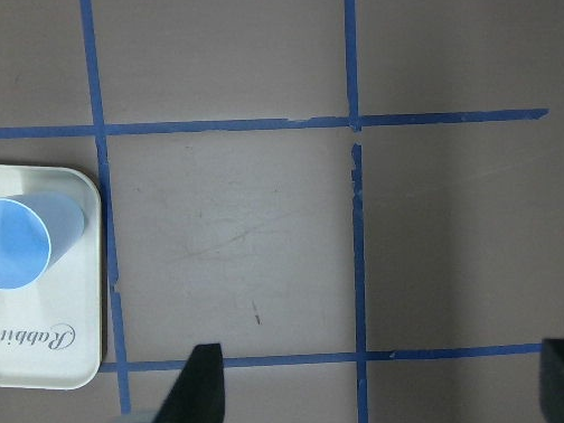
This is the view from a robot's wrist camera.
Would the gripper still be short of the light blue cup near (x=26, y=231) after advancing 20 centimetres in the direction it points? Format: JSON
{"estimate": true}

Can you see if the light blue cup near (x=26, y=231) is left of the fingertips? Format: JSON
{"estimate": true}

